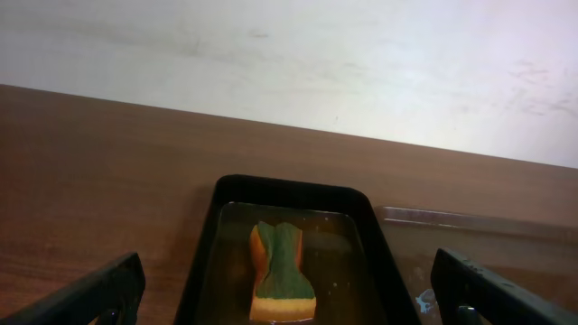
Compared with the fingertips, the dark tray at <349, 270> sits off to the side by 0.065 meters to the right.
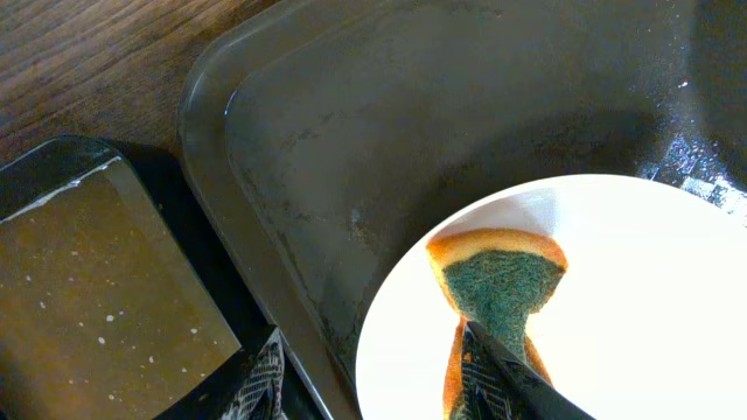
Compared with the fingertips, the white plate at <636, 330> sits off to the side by 0.127 meters to the right.
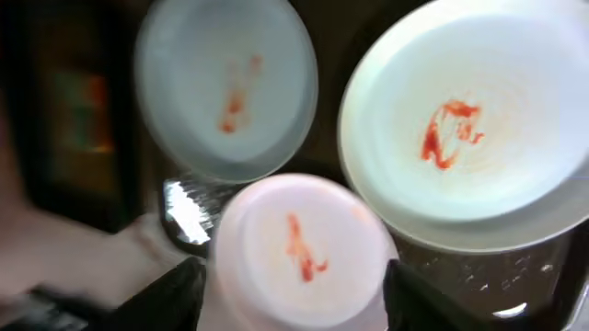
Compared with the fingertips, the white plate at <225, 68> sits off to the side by 0.065 meters to the left.
